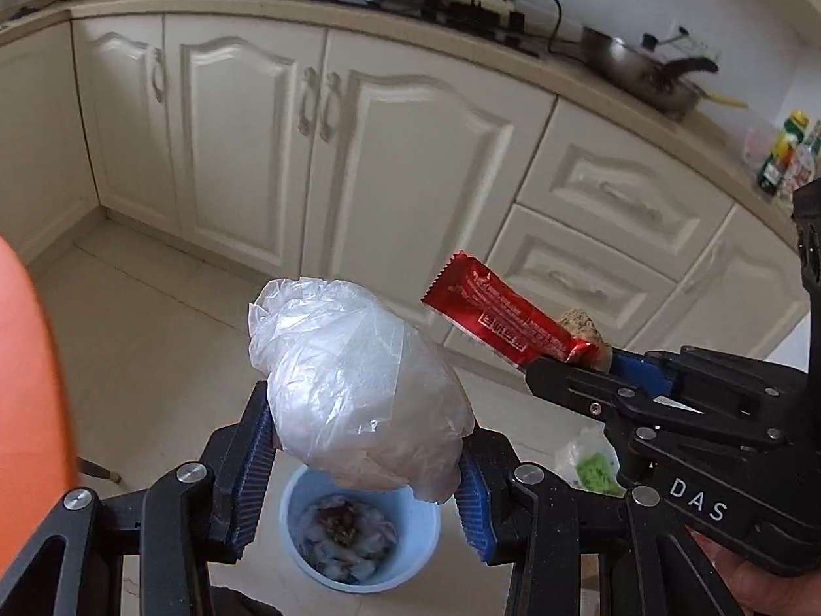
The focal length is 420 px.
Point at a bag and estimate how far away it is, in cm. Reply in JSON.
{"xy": [356, 390], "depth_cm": 8.7}
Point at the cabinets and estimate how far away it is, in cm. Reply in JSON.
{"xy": [250, 135], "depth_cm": 84.5}
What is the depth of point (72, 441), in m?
0.13
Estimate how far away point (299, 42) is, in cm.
66.9
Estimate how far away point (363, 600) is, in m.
0.63
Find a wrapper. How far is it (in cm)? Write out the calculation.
Position in the image: (505, 318)
Edge pixels: (497, 354), (532, 304)
Size in the image = sqrt((532 - 497)^2 + (354 - 304)^2) = 61 px
Real size: about 2.4 cm
Distance from the camera = focal length * real size / size in the image = 420 * 2.4 / 61 = 16.5 cm
